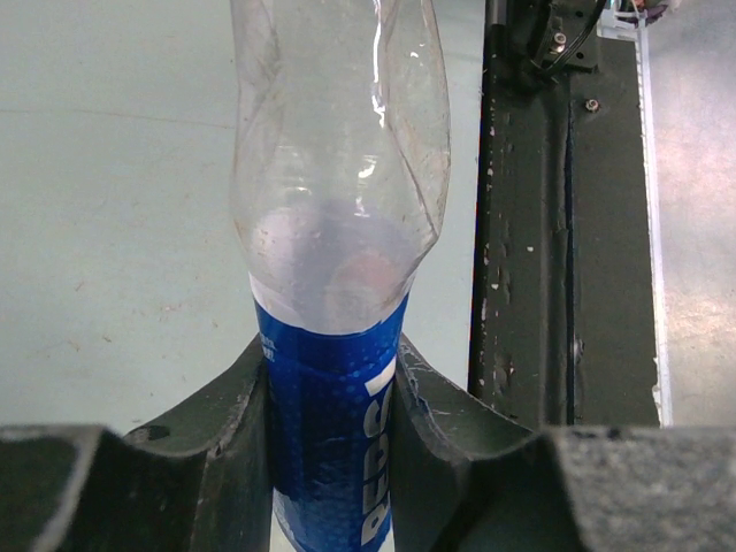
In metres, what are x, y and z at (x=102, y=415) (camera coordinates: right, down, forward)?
(-0.150, 0.079, 0.270)

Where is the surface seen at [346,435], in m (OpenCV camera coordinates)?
(-0.005, 0.033, 0.102)

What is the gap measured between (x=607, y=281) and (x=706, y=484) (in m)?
0.339

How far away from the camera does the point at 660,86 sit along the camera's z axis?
0.401 m

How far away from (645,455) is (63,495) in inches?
1.56

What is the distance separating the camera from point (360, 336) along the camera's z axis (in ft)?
0.296

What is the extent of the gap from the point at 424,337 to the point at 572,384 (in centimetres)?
9.8

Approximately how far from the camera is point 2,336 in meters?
0.272

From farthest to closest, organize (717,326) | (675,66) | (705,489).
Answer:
(675,66) → (717,326) → (705,489)

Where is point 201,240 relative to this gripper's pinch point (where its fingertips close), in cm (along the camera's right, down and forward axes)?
(-9.5, -4.0, 15.8)

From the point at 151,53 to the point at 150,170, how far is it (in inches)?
3.61

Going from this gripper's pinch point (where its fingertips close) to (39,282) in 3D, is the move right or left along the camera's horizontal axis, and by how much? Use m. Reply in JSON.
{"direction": "left", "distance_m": 0.186}

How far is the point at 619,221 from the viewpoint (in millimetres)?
355

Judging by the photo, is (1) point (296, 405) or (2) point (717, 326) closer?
(1) point (296, 405)

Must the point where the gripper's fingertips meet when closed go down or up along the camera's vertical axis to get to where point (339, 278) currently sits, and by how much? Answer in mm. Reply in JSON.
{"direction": "up", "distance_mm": 18}

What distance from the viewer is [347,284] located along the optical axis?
3.46 inches

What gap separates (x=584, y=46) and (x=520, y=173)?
5.04 inches

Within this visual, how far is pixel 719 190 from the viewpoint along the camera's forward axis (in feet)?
1.245

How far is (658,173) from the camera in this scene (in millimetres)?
375

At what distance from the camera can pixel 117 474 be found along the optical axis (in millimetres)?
40

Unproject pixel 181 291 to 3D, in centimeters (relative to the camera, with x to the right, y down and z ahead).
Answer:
(-11.4, 0.9, 29.6)

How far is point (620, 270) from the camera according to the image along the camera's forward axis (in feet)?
1.129

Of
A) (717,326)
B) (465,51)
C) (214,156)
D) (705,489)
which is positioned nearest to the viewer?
(705,489)

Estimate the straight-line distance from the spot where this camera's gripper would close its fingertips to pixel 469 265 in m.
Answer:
0.201

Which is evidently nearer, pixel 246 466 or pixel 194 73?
pixel 246 466

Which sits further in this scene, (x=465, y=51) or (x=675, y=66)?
(x=675, y=66)

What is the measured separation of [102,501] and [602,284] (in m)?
0.350
